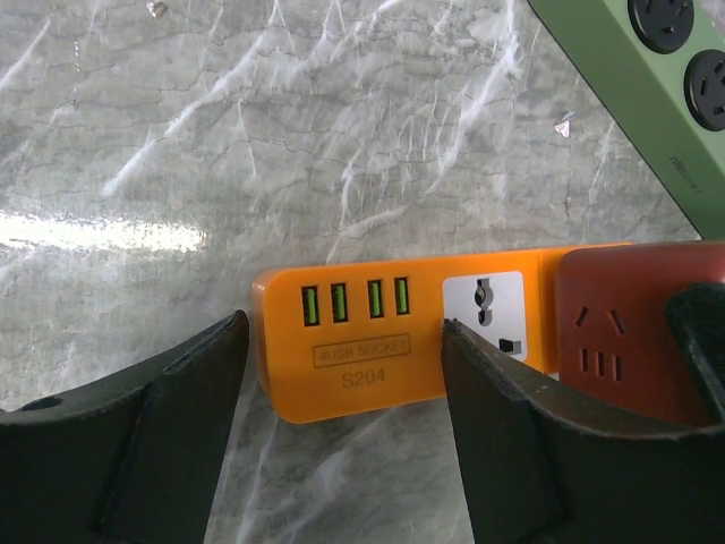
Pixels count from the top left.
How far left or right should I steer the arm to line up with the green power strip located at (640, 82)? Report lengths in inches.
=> right: 5.1 in
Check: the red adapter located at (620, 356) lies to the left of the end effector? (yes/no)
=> no
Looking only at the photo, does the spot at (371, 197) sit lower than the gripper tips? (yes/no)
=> no
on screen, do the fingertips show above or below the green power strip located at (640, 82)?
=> below
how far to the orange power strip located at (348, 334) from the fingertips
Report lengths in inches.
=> 0.3 in
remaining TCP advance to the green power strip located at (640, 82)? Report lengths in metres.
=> 0.112 m
